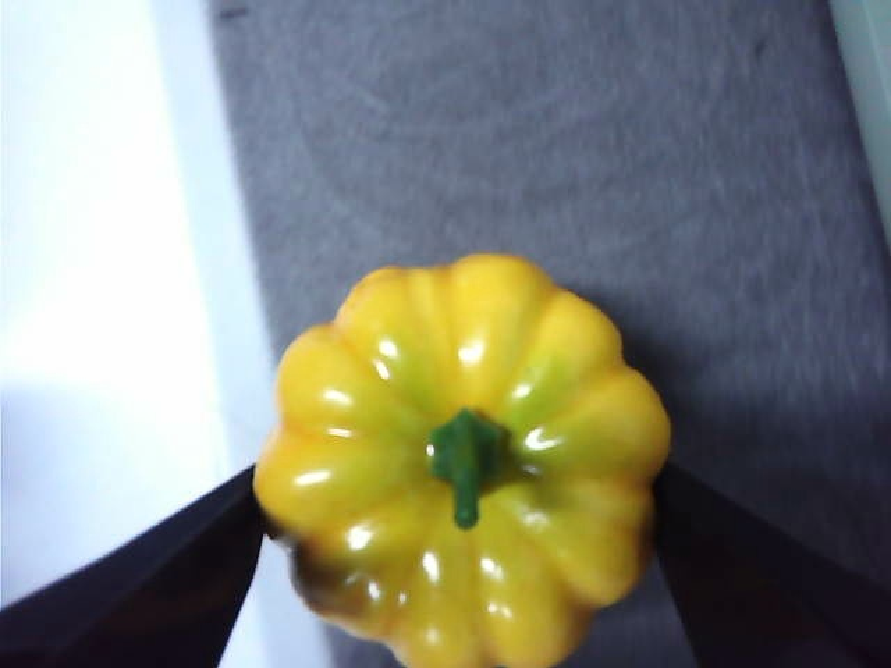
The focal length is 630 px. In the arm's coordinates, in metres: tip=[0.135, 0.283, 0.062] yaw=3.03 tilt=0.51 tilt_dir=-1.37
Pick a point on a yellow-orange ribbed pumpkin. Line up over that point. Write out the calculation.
Yellow-orange ribbed pumpkin: at (460, 461)
Going straight down, the gripper lands at: (461, 482)
Offset right in the image: about 0.003 m
Offset up in the image: about 0.006 m
Image right, in the arm's axes = (cos(yaw), sin(yaw)) = (cos(3.03), sin(3.03)) = (-0.994, 0.111)
Image up, in the arm's axes = (-sin(yaw), cos(yaw)) = (-0.111, -0.994)
Move = offset right * image right + offset up * image up = 0.003 * (-0.994, 0.111) + 0.006 * (-0.111, -0.994) = (-0.004, -0.006) m
Goal = tip + move = (0.135, 0.283) + (-0.004, -0.006) = (0.131, 0.277) m
Distance to move = sqrt((-0.004)^2 + (-0.006)^2) = 0.007 m
Lined up before the move (within 0.02 m)? 0.007 < 0.02, so yes
